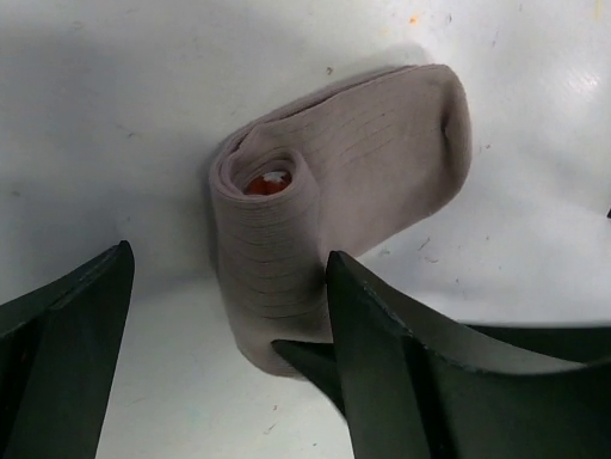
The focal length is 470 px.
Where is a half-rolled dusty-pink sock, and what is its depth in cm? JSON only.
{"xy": [362, 158], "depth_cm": 18.5}
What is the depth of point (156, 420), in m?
0.194
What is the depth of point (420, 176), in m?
0.208
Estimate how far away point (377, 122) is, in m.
0.182
